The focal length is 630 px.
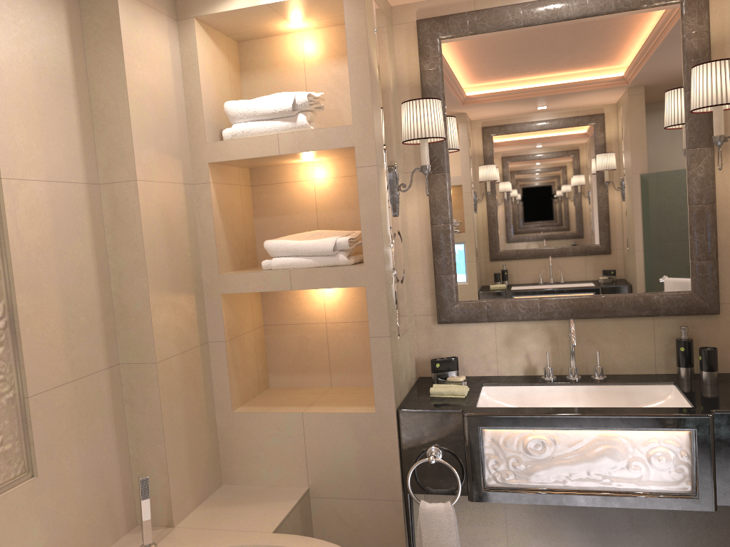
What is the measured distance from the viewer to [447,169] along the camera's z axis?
2.72 meters

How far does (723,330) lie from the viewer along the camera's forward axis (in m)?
2.53

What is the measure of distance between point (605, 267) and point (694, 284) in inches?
13.4

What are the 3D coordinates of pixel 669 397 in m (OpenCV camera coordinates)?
(1.20, 0.49, 2.48)

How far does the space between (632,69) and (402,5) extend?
992mm

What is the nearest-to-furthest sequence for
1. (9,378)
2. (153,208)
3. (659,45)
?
1. (9,378)
2. (153,208)
3. (659,45)

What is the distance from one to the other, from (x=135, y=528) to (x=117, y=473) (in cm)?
23

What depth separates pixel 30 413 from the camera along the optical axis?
1.86 meters

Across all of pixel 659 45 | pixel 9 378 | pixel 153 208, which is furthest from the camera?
pixel 659 45

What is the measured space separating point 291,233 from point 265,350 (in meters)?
0.56

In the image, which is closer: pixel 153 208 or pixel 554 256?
pixel 153 208

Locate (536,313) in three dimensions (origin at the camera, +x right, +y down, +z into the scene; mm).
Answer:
(726, 171, 2677)

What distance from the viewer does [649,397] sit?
250 cm

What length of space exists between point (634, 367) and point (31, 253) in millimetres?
2288

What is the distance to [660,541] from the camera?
2.60 metres

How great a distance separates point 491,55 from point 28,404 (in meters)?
2.14

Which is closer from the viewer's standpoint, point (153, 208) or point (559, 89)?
point (153, 208)

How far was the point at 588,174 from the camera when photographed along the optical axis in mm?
2588

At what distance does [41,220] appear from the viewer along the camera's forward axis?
1941mm

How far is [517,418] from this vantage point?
88.0 inches

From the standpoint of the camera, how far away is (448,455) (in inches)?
93.0

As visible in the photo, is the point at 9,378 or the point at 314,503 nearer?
the point at 9,378

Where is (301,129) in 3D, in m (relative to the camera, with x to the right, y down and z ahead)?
(-0.24, -0.55, 2.41)
